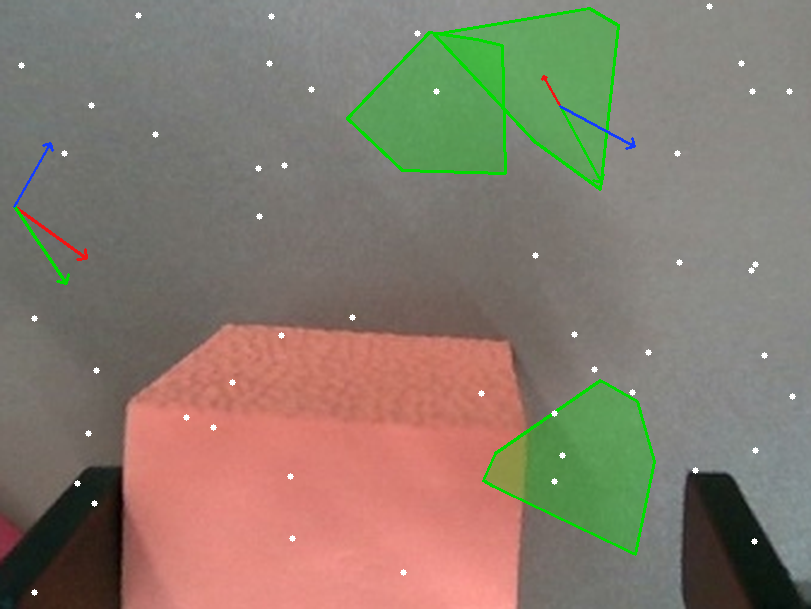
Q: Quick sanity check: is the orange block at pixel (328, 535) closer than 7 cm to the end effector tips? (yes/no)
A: Yes.
